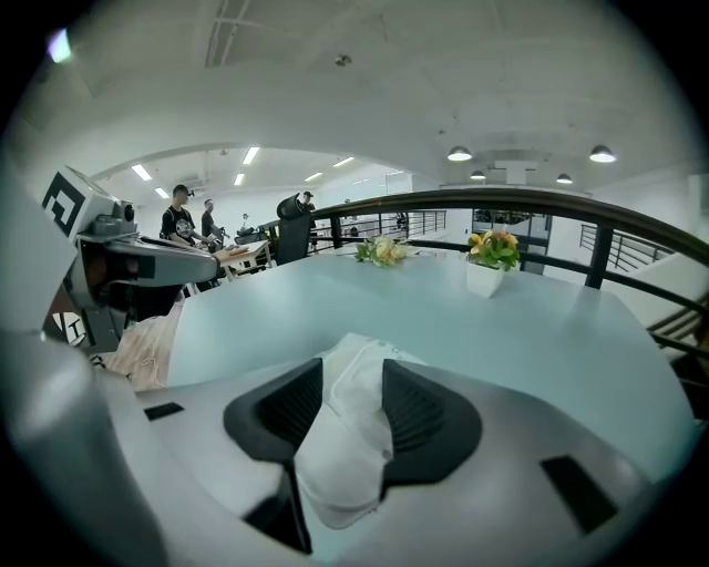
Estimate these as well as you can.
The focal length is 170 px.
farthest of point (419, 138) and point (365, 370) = point (419, 138)
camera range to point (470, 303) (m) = 0.285
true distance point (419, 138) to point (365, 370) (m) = 5.298
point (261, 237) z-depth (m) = 3.041
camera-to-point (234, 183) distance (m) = 4.186
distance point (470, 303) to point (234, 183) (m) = 6.456
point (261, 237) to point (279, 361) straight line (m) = 3.486
